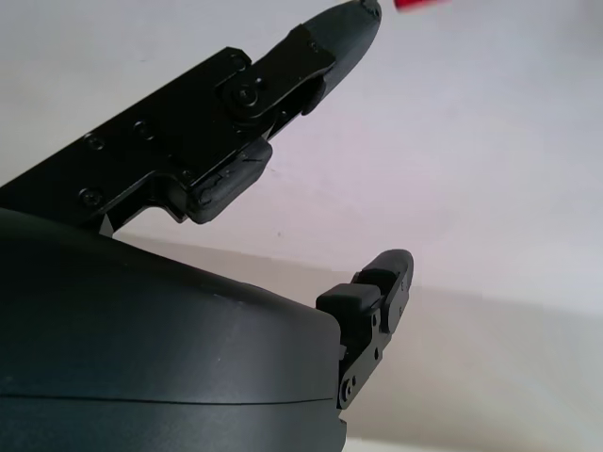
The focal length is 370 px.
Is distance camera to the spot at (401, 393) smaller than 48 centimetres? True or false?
false

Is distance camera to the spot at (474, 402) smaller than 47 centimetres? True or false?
false

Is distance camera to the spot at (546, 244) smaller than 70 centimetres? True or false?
true

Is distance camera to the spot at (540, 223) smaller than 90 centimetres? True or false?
true

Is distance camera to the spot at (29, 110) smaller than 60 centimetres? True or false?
true

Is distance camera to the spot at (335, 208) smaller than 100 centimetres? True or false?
true

